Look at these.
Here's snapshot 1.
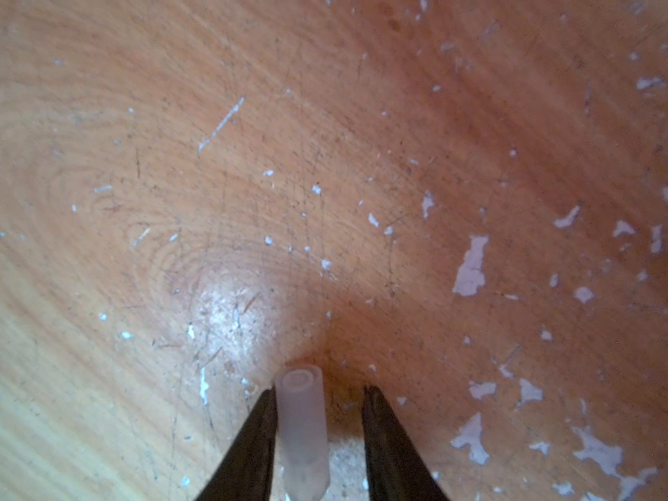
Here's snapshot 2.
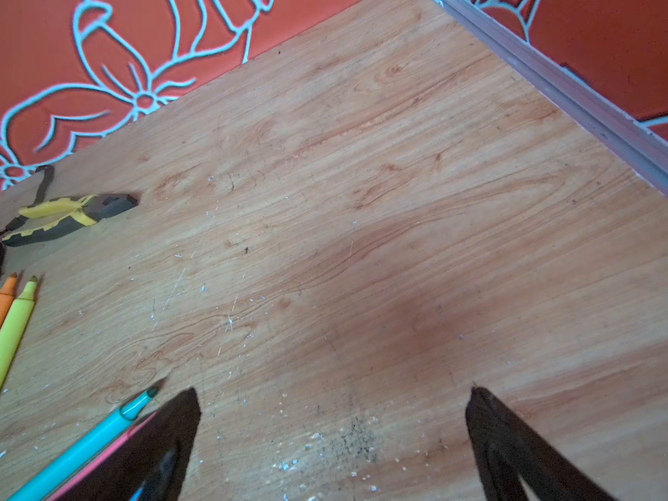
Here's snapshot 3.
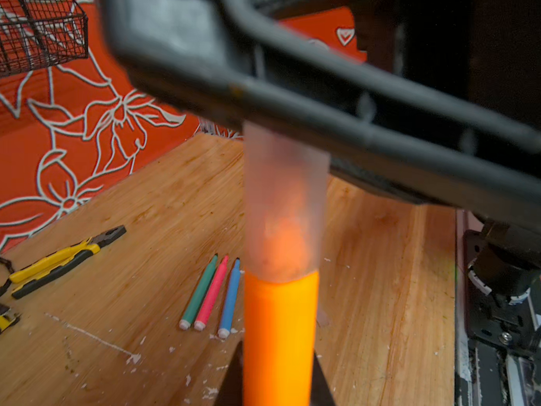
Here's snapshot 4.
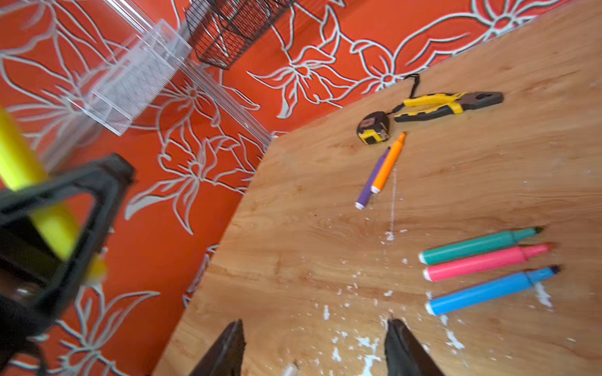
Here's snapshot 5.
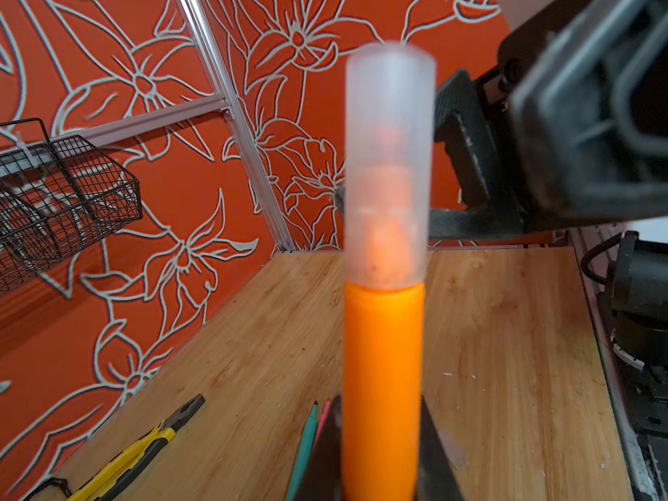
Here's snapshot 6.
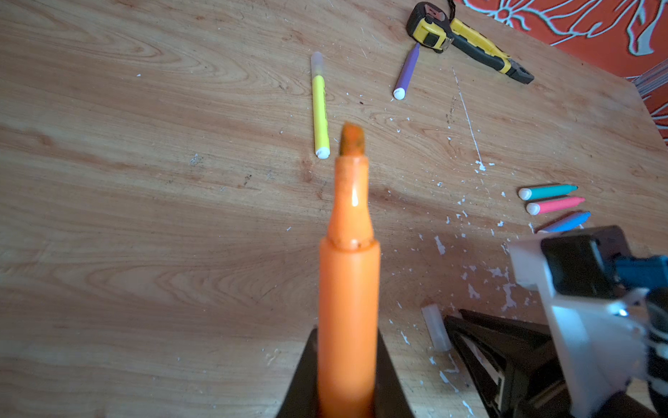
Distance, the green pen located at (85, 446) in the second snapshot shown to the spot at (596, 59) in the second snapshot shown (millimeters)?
~528 mm

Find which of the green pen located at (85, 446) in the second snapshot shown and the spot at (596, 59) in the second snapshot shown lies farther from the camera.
The spot at (596, 59) in the second snapshot shown.

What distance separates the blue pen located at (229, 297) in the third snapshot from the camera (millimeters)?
376 mm.

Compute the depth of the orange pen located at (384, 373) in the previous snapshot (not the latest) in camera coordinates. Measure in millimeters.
It's 56 mm away.

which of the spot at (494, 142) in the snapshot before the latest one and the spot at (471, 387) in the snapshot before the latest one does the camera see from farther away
Farther: the spot at (471, 387) in the snapshot before the latest one

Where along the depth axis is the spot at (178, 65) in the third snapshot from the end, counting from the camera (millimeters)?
The spot at (178, 65) in the third snapshot from the end sits about 692 mm away.

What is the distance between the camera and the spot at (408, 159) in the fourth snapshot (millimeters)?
The spot at (408, 159) in the fourth snapshot sits about 436 mm away.

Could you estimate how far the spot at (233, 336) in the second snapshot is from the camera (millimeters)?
Around 219 mm.

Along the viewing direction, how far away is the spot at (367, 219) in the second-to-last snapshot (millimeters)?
The camera is 50 mm from the spot at (367, 219) in the second-to-last snapshot.

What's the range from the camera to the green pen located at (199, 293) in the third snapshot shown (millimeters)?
Roughly 382 mm.

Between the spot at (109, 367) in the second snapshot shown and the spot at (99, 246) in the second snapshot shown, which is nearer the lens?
The nearer one is the spot at (109, 367) in the second snapshot shown.

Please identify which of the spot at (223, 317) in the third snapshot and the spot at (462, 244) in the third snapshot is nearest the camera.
the spot at (223, 317) in the third snapshot

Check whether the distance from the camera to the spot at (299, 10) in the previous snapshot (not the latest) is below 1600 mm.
yes

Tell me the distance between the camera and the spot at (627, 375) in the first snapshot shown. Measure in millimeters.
I'd estimate 100 mm.

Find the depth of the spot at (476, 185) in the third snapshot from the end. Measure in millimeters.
Around 326 mm.

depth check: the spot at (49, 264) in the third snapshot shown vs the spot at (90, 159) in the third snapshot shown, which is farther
Looks like the spot at (90, 159) in the third snapshot shown.

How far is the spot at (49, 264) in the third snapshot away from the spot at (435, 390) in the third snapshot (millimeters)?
The distance is about 582 mm.

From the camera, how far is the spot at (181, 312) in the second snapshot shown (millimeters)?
Approximately 241 mm.

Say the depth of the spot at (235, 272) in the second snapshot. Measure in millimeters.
About 244 mm.

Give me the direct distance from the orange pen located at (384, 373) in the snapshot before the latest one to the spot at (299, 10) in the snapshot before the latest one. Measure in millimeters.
753 mm

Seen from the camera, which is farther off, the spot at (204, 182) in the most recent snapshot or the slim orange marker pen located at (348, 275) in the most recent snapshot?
Looks like the spot at (204, 182) in the most recent snapshot.

